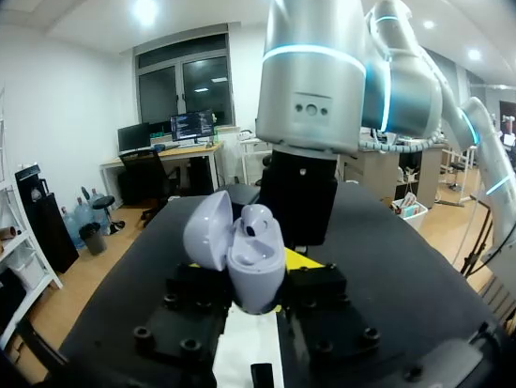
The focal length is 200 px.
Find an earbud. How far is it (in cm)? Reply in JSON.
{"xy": [256, 216], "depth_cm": 9.6}
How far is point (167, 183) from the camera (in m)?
1.75
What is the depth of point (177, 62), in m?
2.61
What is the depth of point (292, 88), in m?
0.13
